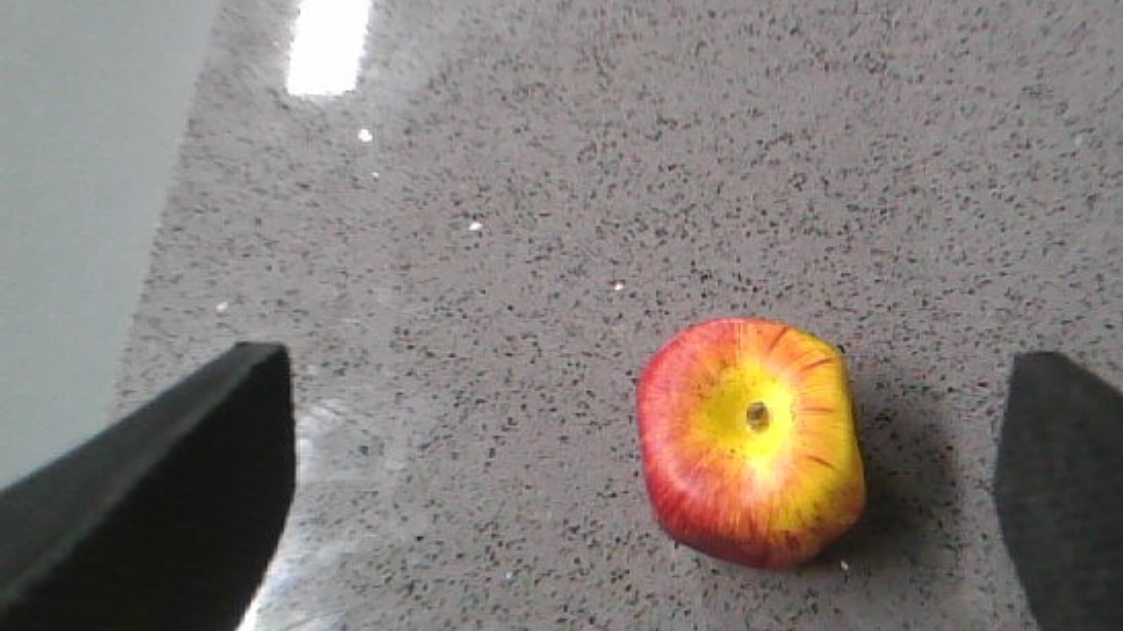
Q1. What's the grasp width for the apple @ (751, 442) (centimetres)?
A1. Approximately 6.0 centimetres.

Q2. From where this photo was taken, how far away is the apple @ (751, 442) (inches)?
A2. Approximately 11.2 inches.

